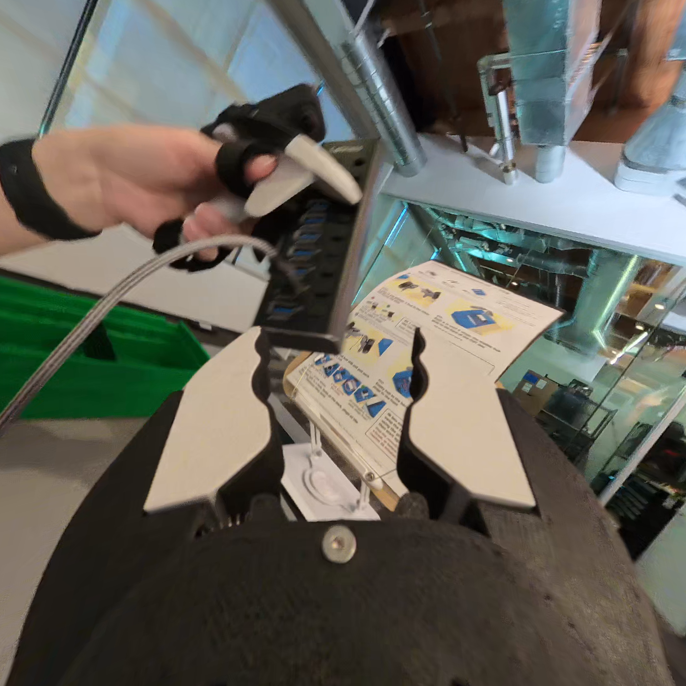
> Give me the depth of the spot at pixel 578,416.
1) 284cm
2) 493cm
2)
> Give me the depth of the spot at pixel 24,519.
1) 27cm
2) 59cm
1)
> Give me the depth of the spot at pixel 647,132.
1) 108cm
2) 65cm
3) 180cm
3)
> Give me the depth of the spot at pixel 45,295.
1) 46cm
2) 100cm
1)
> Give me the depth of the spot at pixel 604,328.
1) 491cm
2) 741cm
1)
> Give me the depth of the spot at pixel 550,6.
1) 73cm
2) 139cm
2)
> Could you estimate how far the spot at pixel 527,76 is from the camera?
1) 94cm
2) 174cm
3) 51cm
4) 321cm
2)
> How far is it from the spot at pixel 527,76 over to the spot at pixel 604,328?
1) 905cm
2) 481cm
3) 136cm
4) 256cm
2)
